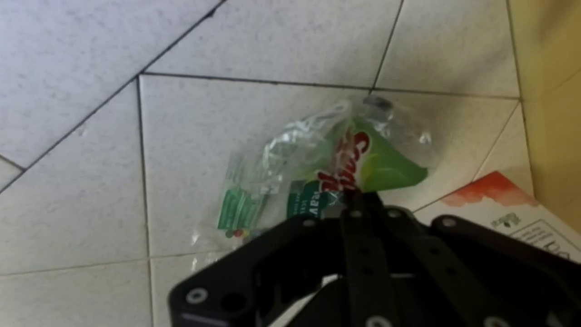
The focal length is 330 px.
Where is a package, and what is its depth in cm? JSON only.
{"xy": [356, 146], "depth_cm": 15.2}
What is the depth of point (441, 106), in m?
0.186
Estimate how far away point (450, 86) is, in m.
0.180
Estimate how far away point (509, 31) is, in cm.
17.2
